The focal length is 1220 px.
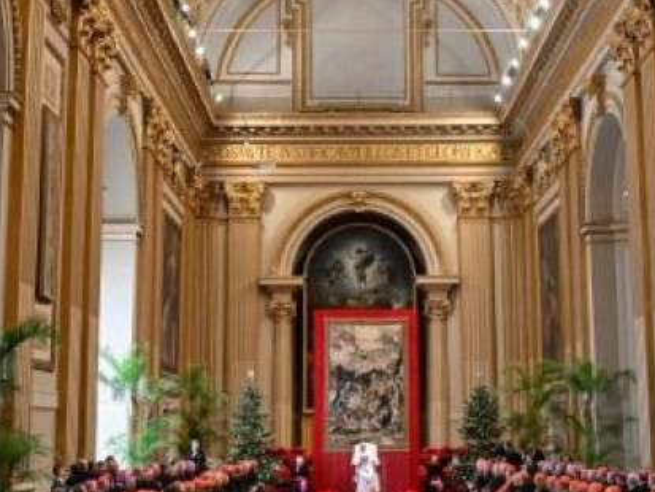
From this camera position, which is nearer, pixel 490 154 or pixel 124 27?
pixel 124 27

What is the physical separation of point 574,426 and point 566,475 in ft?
19.5

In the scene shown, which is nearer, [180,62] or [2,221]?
[2,221]

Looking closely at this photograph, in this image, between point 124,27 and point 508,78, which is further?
point 508,78

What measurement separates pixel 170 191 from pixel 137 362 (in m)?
5.63

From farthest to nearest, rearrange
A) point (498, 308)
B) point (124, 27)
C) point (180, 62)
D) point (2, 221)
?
point (498, 308) → point (180, 62) → point (124, 27) → point (2, 221)

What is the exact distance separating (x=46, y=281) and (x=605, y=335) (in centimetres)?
952

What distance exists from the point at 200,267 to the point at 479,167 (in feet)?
21.6

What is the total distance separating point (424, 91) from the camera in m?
27.7

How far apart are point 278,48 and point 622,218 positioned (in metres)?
10.9

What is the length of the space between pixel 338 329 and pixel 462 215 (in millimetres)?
3987

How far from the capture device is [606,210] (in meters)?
19.8

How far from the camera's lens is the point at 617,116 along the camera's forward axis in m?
17.7

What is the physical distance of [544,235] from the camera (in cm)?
2413

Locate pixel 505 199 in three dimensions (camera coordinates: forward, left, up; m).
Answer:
(27.20, -3.97, 1.05)

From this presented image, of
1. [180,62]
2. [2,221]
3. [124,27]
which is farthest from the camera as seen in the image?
[180,62]

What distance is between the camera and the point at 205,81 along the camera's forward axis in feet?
85.3

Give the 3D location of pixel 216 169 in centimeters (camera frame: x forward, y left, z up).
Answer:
(2739, 247, 172)

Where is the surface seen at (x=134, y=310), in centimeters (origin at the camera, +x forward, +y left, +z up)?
(1967, 308, -102)

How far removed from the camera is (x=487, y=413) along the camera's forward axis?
79.4ft

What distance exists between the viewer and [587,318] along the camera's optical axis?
65.3 ft

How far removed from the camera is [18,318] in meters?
12.5

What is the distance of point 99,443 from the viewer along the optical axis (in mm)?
19290
